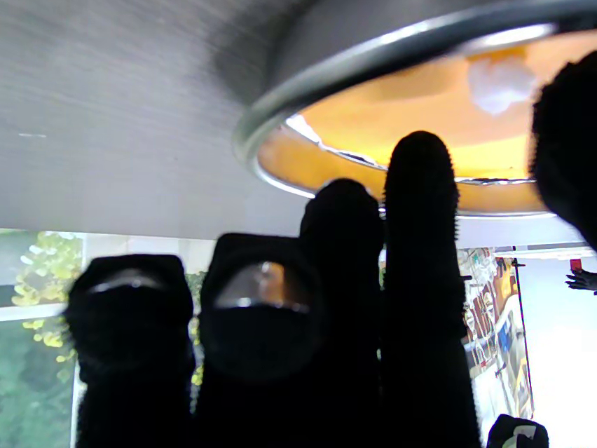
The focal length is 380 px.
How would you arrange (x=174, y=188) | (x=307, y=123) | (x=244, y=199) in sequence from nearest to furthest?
(x=307, y=123) → (x=174, y=188) → (x=244, y=199)

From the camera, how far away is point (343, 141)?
0.139 metres

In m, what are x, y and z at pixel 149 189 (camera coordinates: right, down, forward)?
(-0.082, -0.019, 0.210)

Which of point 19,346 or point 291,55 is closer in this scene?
point 291,55

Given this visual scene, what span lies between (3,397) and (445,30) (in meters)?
0.461

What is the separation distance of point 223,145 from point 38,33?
7.3cm

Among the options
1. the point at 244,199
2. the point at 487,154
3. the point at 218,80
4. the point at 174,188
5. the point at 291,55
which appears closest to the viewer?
the point at 291,55

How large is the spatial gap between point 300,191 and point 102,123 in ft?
0.215

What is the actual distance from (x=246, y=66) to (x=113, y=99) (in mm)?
40

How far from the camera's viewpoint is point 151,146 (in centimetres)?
14.0

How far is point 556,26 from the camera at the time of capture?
0.135ft

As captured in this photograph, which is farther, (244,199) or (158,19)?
(244,199)

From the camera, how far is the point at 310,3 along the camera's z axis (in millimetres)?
68

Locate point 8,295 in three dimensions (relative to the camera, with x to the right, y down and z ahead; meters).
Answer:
(-0.273, 0.067, 0.358)

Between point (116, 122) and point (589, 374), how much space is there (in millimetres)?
3770

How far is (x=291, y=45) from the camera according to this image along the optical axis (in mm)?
63

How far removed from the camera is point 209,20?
0.071m

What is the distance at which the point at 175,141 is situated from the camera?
0.446 ft

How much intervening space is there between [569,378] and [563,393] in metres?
0.133

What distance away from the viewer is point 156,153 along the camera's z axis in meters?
0.148

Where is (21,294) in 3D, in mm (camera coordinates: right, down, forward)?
(-266, 68, 366)

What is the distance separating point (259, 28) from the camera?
0.074 meters

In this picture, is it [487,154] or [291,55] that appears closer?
[291,55]
